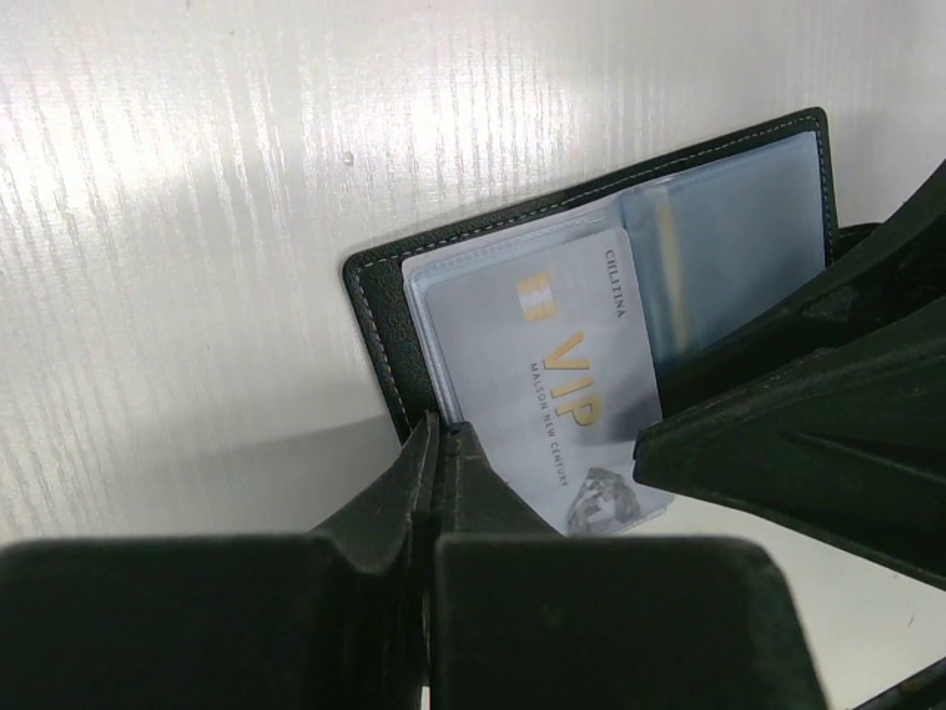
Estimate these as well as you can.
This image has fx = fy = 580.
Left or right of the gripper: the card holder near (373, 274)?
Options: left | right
left
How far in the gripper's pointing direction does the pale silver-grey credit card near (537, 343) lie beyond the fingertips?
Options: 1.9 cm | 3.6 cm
1.9 cm
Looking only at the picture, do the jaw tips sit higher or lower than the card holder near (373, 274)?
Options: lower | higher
lower
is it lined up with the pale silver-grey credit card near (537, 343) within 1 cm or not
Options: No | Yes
No
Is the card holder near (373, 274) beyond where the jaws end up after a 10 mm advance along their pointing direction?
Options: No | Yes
Yes
